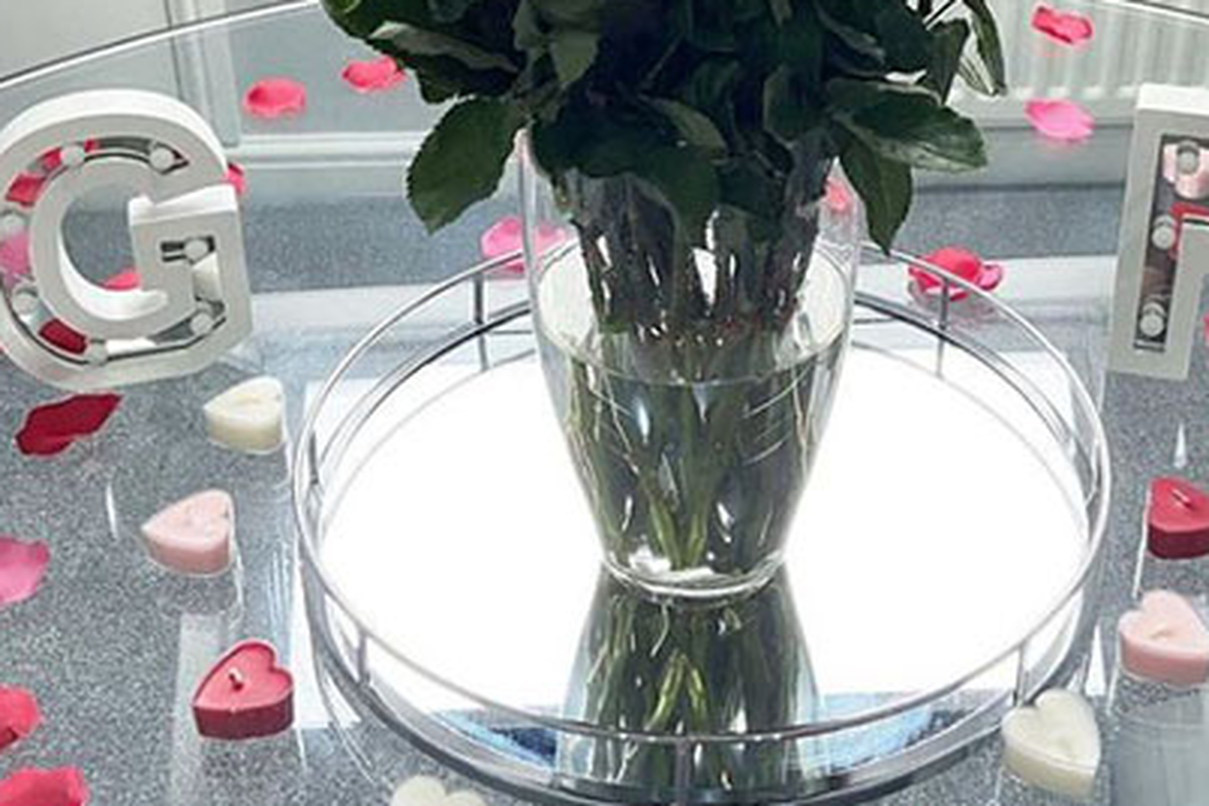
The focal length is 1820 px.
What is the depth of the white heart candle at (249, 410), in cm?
133.4
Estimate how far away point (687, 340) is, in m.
1.08
